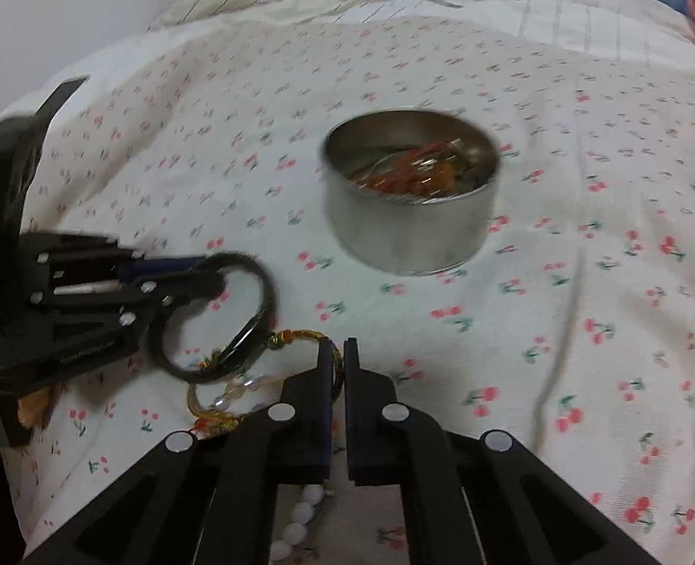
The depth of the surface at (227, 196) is 9.1 inches.
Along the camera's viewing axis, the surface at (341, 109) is 10.7 inches out.
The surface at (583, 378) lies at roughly 4.3 inches from the camera.
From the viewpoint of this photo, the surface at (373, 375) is 3.9 inches away.
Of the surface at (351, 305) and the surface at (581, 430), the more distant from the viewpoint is the surface at (351, 305).
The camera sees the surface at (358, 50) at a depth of 14.1 inches.
